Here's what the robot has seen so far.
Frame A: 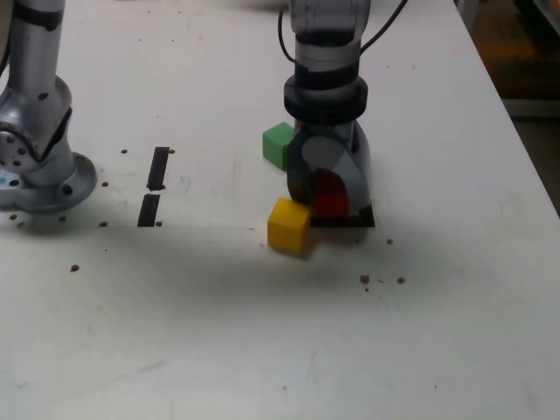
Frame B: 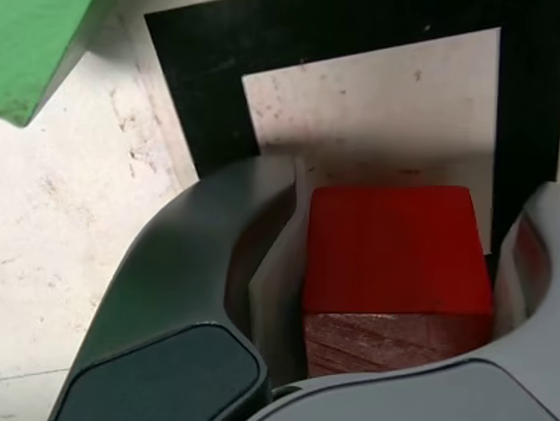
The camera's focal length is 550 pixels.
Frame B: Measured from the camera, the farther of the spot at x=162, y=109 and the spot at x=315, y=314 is the spot at x=162, y=109.
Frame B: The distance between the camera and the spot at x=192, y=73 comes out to 12.4 cm.
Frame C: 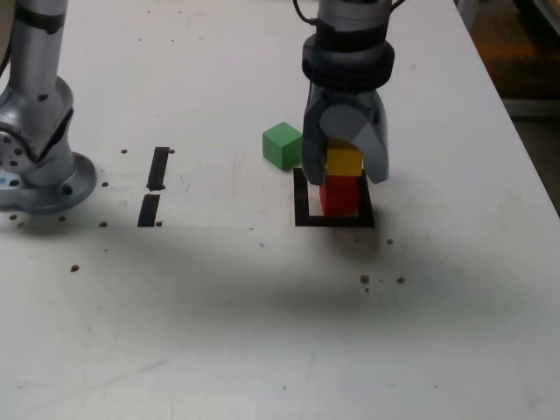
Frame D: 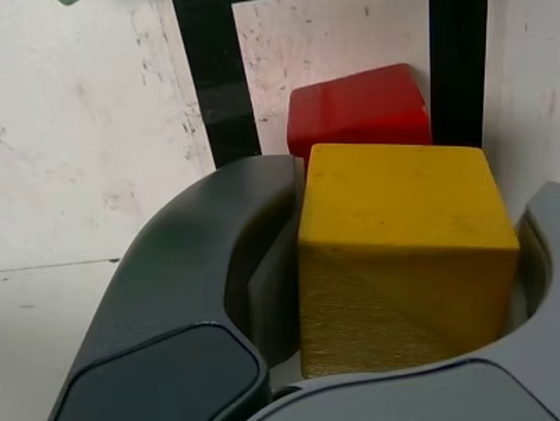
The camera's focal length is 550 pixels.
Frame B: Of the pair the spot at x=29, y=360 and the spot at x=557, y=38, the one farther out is the spot at x=29, y=360.
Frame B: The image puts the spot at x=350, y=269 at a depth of 11.3 cm.
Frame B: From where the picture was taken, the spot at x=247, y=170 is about 11.0 cm away.
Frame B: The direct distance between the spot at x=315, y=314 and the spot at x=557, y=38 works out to 8.1 cm.
